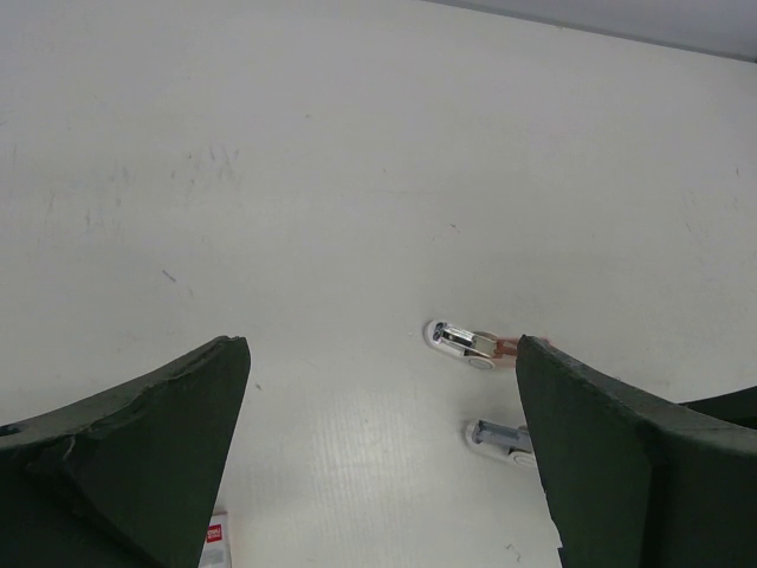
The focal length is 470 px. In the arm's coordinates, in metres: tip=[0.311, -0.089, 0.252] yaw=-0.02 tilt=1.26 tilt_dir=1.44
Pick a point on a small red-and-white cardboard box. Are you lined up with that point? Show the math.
Small red-and-white cardboard box: pixel (217, 550)
Going straight down, the gripper lands at: (288, 414)
Offset right in the picture ~ -0.042 m
Offset up in the picture ~ -0.091 m
Picture right, in the arm's axes = (cos(yaw), sin(yaw)) = (cos(-0.02), sin(-0.02)) = (1.000, -0.020)
Picture up, in the arm's axes = (-sin(yaw), cos(yaw)) = (0.020, 1.000)
Move = offset right * picture right + offset up * picture up = -0.042 * (1.000, -0.020) + (-0.091) * (0.020, 1.000) = (-0.044, -0.090) m
New position = tip + move = (0.311, -0.089) + (-0.044, -0.090) = (0.267, -0.179) m
Length of the move = sqrt((-0.044)**2 + (-0.090)**2) = 0.100 m
Lined up (within 0.02 m)? 0.100 >= 0.02, so no
